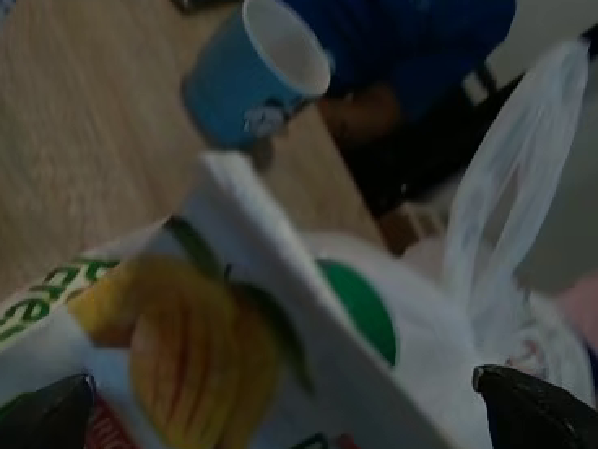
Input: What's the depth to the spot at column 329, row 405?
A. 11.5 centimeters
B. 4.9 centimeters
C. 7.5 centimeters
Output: A
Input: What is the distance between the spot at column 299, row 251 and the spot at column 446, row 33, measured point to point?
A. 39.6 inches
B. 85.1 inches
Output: A
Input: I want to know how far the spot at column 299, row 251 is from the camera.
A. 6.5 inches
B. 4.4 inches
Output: B
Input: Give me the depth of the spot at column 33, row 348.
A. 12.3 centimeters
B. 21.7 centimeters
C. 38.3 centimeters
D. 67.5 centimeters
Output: A
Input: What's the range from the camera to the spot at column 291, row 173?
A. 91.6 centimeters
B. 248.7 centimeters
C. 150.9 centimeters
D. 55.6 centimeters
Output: D
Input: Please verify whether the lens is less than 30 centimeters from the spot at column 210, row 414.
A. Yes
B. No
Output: A
